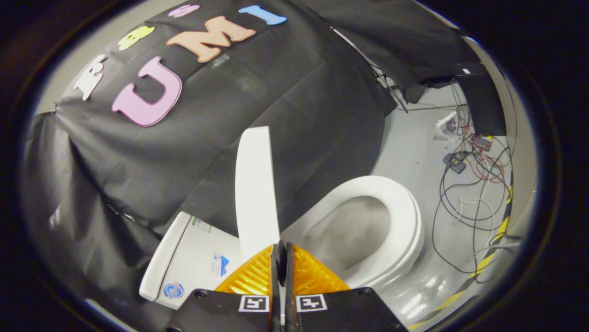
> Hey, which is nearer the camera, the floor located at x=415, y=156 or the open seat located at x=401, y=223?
The open seat.
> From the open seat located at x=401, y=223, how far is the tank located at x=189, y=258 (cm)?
~43.9 cm.
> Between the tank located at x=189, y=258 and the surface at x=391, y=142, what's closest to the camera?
The tank located at x=189, y=258.
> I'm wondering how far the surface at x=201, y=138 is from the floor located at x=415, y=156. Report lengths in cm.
~99.7 cm.
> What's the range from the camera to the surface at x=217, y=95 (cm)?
~57.4 cm.
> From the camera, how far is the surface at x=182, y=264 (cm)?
~25.4 cm.
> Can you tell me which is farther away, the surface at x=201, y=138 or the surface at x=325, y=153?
The surface at x=325, y=153.
